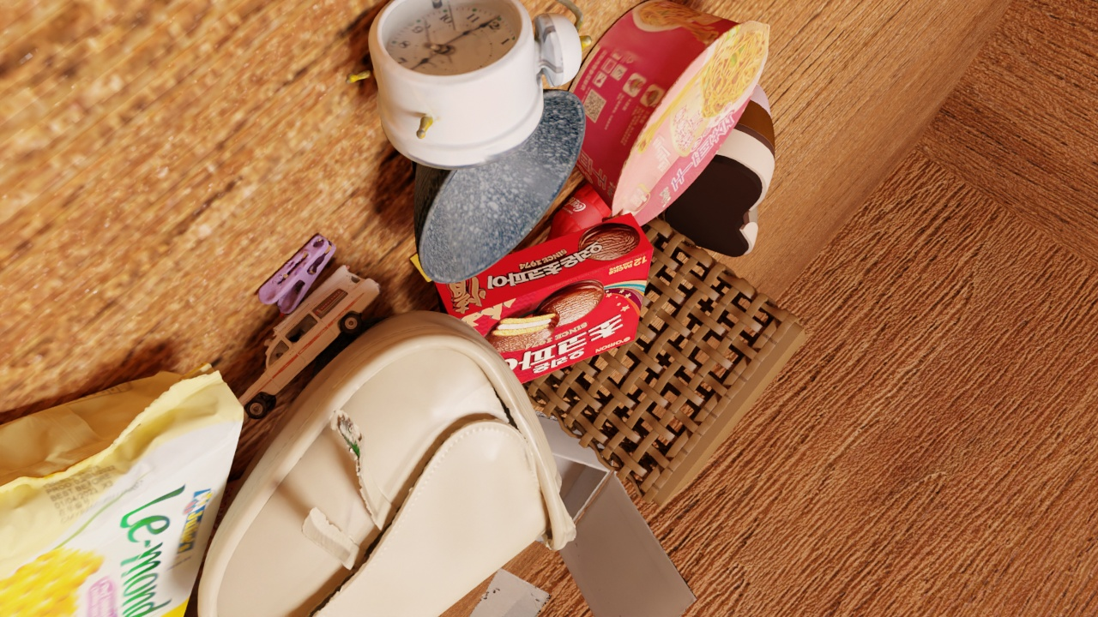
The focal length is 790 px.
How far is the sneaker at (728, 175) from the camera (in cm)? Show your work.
Edges: (766, 94), (669, 226)
Real size across the view ≈ 18.3 cm
Apparent size = √((766 − 669)² + (226 − 94)²) = 164 px
Distance = focal length × real size ÷ apparent size = 790 × 18.3 ÷ 164 = 88.2 cm
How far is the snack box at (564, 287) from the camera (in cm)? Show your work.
Edges: (448, 314), (647, 237)
Real size across the view ≈ 16.4 cm
Apparent size = √((647 − 448)² + (314 − 237)²) = 213 px
Distance = focal length × real size ÷ apparent size = 790 × 16.4 ÷ 213 = 60.8 cm
